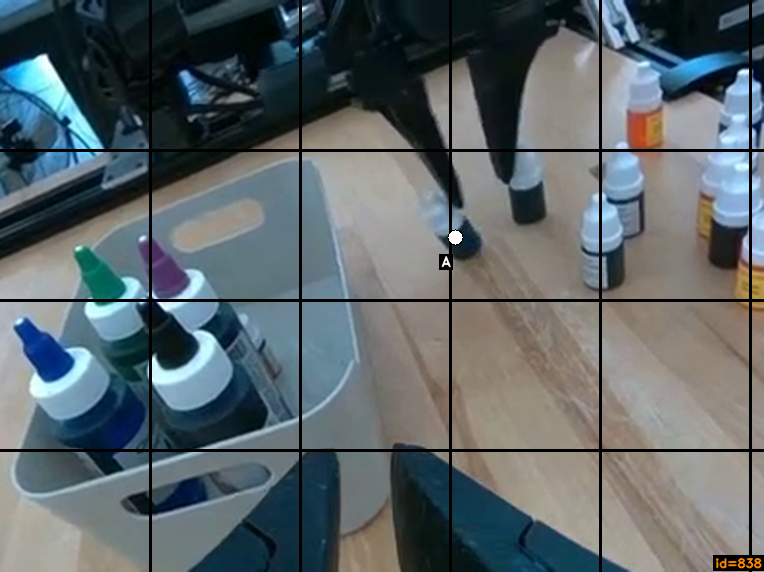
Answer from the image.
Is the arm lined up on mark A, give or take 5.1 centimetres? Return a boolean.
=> false
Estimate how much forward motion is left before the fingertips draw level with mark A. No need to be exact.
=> roughly 25 centimetres
